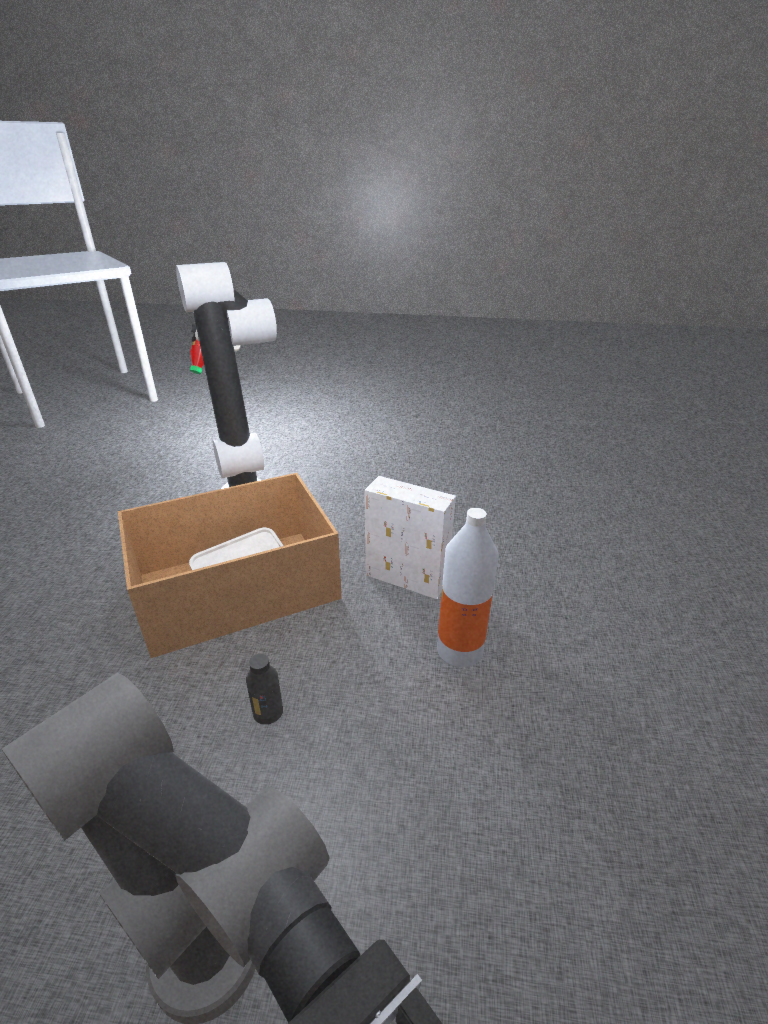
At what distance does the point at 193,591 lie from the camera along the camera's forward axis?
3.179ft

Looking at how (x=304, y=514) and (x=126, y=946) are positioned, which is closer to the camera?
(x=126, y=946)

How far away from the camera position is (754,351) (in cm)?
255.9

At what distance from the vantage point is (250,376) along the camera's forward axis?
2236 mm

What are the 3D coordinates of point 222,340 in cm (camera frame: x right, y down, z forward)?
(-37.2, -39.5, 124.6)

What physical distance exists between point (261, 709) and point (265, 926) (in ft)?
1.468

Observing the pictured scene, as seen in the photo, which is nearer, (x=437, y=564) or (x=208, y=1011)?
(x=208, y=1011)

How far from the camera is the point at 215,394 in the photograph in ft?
4.227

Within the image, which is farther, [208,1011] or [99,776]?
[208,1011]

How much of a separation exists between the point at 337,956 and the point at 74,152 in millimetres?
3675

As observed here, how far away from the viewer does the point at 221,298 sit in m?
1.214

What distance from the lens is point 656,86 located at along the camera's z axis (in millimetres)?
2403

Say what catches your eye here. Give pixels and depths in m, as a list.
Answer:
- bottle (264,690): 0.844 m

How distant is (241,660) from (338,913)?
0.449 metres

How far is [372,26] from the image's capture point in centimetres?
241.8

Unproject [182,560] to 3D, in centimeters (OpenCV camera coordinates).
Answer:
(-45.4, 10.9, 122.1)

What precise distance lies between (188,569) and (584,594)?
86.8 centimetres

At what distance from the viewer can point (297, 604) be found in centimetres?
109.4
